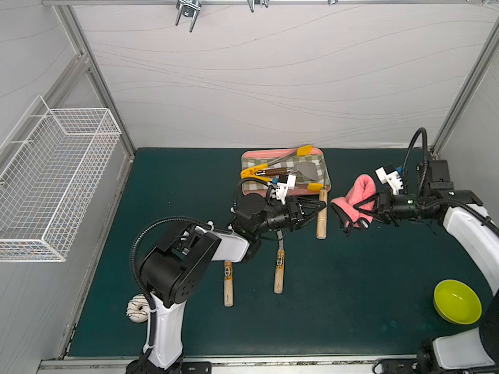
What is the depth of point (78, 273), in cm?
93.1
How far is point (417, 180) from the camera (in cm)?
72.1
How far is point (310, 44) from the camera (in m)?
0.96
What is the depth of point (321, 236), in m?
0.80
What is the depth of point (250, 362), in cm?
77.8
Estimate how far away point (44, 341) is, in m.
0.78
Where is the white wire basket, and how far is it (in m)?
(30, 196), 0.699 m
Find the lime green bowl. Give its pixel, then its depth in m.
(452, 298), 0.856 m
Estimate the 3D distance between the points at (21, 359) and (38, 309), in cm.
10.4
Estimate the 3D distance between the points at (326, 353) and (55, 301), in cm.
69.9
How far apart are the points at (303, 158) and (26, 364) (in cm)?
95.9
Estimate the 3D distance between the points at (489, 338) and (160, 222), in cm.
53.0
